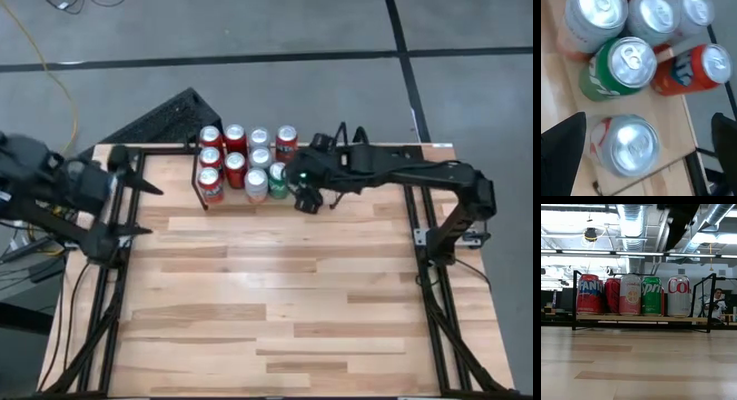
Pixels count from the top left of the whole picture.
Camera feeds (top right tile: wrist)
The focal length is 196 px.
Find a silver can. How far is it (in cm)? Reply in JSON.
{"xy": [625, 143], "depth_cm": 19.7}
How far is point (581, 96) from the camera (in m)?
0.307
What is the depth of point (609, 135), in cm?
20.2
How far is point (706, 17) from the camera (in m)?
0.282
